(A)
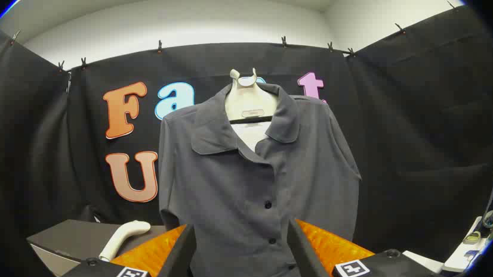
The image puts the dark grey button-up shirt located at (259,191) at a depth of 35.8 cm.
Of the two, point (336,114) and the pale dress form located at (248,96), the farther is point (336,114).
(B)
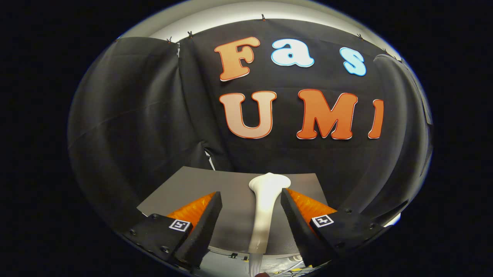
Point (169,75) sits 58.5 cm from the camera.
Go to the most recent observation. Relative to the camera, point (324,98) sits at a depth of 56.5 cm.
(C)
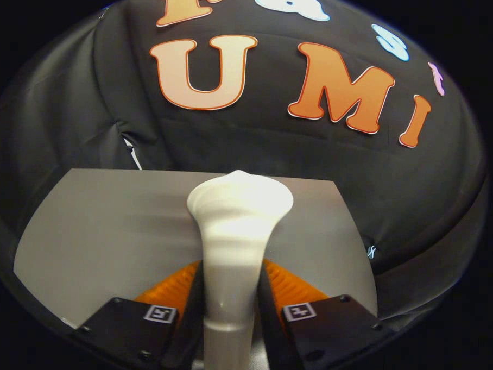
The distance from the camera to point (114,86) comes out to 42.8 cm.
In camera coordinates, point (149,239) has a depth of 14.9 cm.
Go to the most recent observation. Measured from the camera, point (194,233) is 16.4 cm away.
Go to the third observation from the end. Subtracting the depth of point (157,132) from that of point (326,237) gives -87.2 cm.
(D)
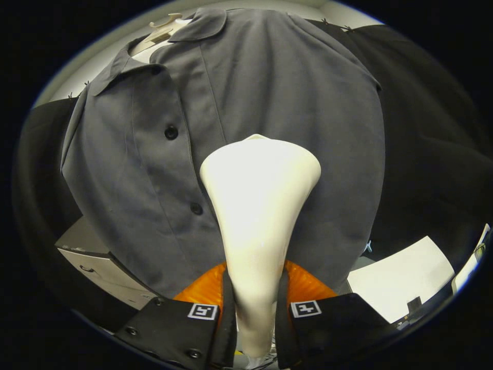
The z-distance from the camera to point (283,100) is 13.3 cm.
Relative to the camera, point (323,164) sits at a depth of 14.6 cm.
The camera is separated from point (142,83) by 12.5 cm.
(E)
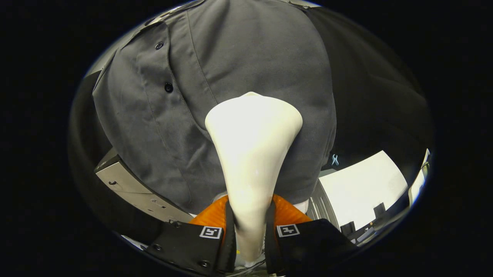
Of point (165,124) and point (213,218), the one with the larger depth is point (165,124).
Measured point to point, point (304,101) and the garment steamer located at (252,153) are 11.1 cm apart.
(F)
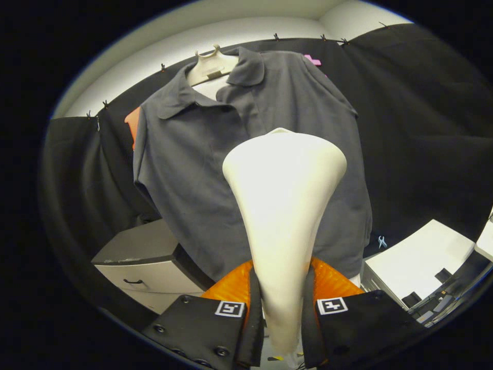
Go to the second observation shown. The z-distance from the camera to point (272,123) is 72.9 cm.
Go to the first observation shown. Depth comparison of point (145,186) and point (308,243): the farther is point (145,186).
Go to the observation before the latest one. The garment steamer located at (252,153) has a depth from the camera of 9.9 cm.
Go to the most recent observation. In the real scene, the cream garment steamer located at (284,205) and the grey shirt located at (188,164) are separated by 24.3 cm, point to point.
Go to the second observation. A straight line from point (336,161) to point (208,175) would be 76.3 cm long.
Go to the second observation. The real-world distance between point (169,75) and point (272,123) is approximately 76.7 cm.
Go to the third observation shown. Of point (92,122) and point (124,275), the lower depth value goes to point (124,275).
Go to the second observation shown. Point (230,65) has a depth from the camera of 63.5 cm.
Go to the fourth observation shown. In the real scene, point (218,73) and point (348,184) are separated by 18.8 cm, point to point.
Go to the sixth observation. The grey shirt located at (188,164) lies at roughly 29.6 cm from the camera.
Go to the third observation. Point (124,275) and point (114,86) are 75.9 cm apart.
